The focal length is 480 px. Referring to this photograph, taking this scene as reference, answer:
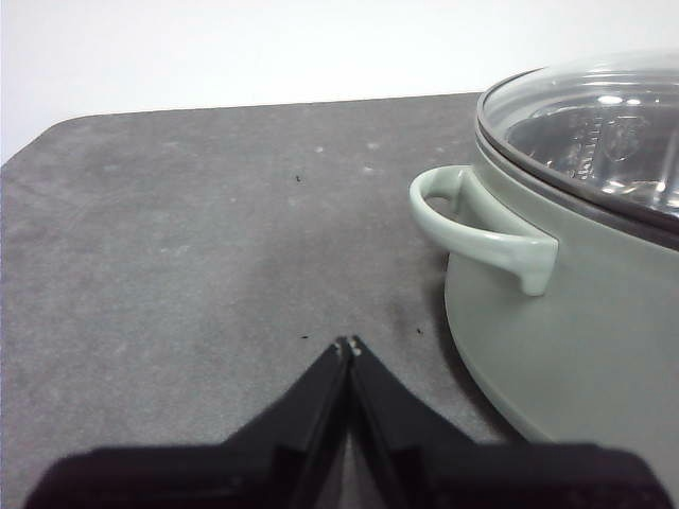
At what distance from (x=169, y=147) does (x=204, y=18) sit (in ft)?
0.67

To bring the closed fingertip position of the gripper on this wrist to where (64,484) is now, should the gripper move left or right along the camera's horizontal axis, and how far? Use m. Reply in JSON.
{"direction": "left", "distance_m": 0.031}

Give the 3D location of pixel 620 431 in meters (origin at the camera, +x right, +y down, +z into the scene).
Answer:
(0.098, 0.063, 0.174)

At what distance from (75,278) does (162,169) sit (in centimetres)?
20.4

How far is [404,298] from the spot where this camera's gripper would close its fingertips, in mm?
203

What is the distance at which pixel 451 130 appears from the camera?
60.8cm

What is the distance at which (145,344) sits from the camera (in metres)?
0.30

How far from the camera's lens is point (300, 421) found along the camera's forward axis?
8.6 centimetres

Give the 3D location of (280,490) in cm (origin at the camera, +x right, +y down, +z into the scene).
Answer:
(-0.8, 2.9, 5.9)

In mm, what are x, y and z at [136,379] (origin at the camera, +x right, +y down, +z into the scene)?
(-121, 71, 277)

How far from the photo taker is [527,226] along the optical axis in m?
0.17

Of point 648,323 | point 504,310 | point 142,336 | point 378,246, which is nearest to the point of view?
point 648,323

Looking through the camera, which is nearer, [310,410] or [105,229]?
[310,410]

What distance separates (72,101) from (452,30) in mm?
557

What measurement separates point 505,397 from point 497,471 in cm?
17.9

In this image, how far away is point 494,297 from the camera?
206 millimetres

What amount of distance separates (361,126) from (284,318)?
1.258 ft

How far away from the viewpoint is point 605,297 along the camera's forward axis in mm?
161

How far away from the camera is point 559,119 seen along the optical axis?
0.928ft

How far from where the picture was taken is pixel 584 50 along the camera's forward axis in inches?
29.63

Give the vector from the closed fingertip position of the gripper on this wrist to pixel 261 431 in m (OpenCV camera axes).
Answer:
(-0.015, 0.003, -0.050)

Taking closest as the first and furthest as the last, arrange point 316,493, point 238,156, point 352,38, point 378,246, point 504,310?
point 316,493 → point 504,310 → point 378,246 → point 238,156 → point 352,38

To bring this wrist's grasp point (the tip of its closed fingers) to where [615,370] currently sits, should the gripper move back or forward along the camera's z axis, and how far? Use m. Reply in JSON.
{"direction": "forward", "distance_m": 0.034}

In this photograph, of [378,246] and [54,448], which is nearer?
[54,448]

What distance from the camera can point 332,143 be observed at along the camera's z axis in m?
0.58

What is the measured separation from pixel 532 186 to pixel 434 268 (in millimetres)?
190

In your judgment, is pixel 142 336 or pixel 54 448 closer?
pixel 54 448
